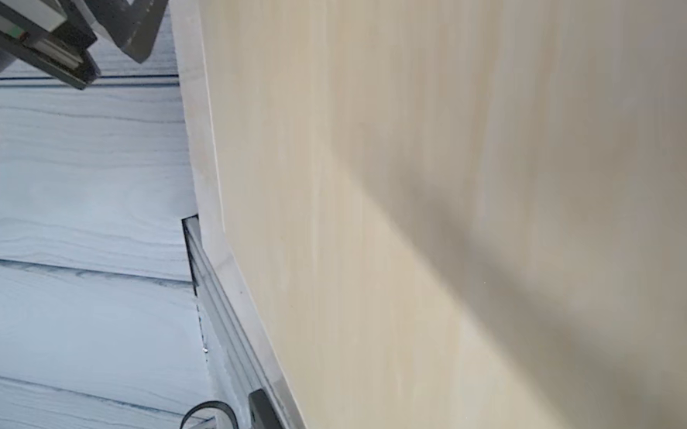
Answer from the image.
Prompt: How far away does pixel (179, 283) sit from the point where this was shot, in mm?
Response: About 581 millimeters.

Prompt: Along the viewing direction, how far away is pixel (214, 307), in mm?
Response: About 491 millimeters.

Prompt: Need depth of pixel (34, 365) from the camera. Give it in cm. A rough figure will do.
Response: About 58 centimeters.

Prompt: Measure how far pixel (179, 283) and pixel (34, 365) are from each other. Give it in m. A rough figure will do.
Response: About 0.17 meters.

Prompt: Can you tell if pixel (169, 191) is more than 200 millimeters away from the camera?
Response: Yes.

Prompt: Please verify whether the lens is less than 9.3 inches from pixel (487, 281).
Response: Yes.

